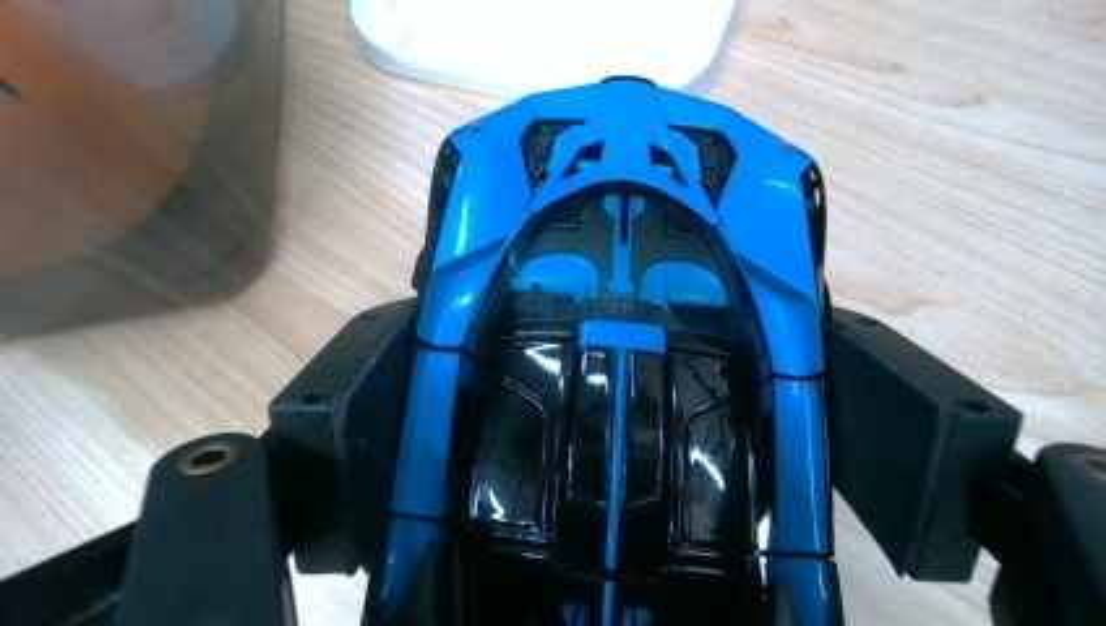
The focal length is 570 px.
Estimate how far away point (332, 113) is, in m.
0.243
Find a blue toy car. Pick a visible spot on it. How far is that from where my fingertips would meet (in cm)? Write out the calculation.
Where the fingertips would meet: at (597, 345), depth ≈ 11.2 cm
Blue toy car: at (609, 496), depth ≈ 7.1 cm
Ahead = object depth - fingertip depth = 7.1 - 11.2 = -4.1 cm
Right of the fingertips ≈ -0.2 cm
Down from the fingertips ≈ 1.7 cm
Distance = √(ahead² + right² + down²) = √((-4.1)² + (-0.2)² + 1.7²) = 4.4 cm
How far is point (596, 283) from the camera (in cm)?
8.2
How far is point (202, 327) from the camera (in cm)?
20.6
